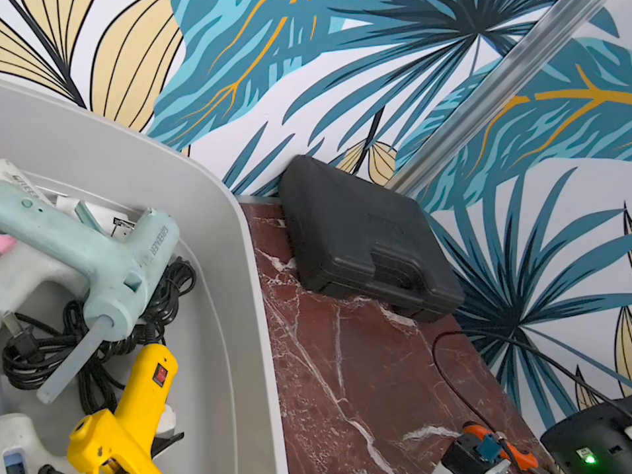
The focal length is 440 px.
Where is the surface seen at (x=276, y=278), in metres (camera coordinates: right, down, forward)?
(-0.051, 0.048, 0.551)

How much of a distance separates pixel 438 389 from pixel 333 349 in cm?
16.4

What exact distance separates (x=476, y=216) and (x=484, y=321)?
6.08 inches

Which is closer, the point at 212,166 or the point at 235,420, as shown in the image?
the point at 235,420

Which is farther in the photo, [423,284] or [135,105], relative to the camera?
[423,284]

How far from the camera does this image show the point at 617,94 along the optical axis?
2.294 feet

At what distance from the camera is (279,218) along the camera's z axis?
2.092 ft

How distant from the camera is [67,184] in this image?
0.40 meters

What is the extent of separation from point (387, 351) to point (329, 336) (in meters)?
0.09

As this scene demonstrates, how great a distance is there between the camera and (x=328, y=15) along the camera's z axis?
1.689 ft

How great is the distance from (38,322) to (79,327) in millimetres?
39

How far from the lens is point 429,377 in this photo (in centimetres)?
61.9

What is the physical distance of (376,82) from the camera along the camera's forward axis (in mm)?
642

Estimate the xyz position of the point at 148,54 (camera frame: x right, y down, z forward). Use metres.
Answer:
(-0.160, -0.164, 0.415)

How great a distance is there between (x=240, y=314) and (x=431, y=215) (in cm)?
54.7

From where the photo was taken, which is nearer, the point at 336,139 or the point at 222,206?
the point at 222,206

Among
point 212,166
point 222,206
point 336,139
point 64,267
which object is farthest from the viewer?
point 336,139

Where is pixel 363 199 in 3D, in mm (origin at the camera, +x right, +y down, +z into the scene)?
(58, -46, 666)

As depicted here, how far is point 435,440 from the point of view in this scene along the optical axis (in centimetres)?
55.0

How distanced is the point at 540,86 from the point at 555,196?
5.75 inches

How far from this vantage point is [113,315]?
0.29 meters

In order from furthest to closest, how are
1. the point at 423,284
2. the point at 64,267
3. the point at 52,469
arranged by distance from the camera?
the point at 423,284 → the point at 64,267 → the point at 52,469

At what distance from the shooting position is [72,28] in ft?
1.16
